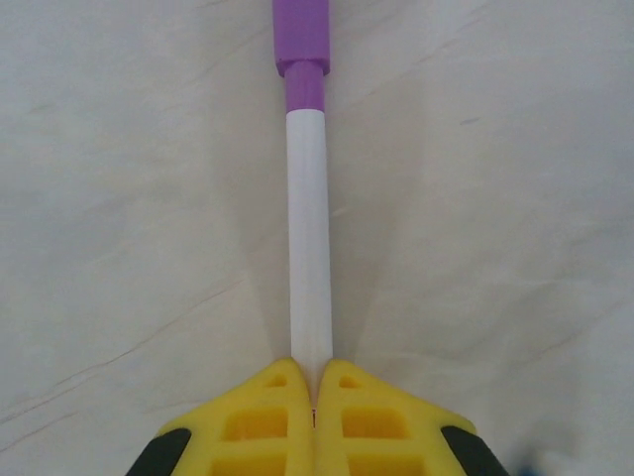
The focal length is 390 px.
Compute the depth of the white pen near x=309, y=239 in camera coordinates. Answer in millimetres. 87 mm
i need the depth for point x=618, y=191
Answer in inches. 3.6 in
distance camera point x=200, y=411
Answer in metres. 0.068 m
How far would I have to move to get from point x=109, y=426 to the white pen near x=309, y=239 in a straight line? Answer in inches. 2.8 in
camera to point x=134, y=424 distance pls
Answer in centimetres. 9.9 cm
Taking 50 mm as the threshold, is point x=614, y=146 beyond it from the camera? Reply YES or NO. YES
